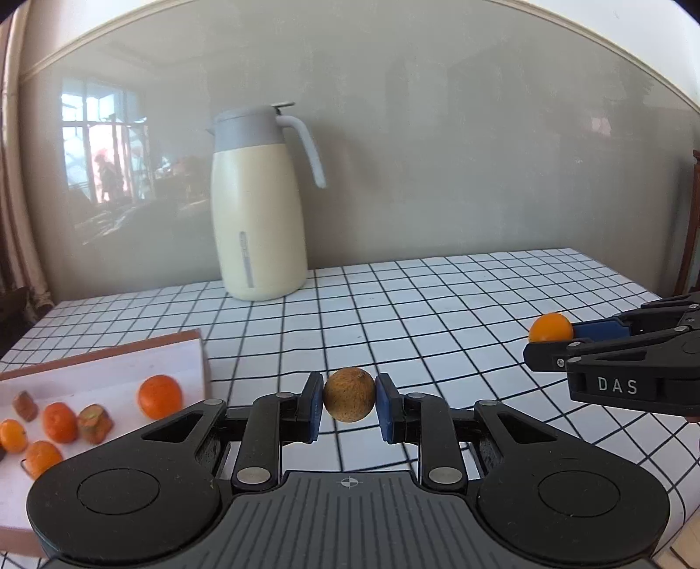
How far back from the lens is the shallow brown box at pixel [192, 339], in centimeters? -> 30.0 centimeters
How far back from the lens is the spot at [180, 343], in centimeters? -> 29.7 centimeters
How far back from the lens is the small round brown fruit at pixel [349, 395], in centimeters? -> 13.3 centimeters
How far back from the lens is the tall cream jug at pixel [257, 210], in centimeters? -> 40.3 centimeters
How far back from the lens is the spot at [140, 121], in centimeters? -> 43.0 centimeters
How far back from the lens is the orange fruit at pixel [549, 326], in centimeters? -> 18.3 centimeters
